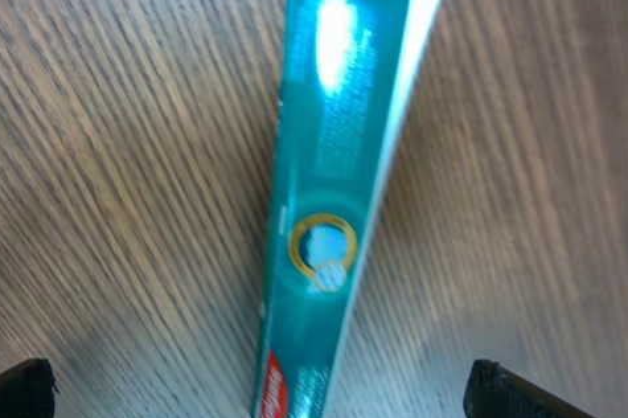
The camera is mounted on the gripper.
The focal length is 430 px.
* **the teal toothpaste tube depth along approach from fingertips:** 20mm.
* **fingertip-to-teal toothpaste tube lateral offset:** Right 19mm.
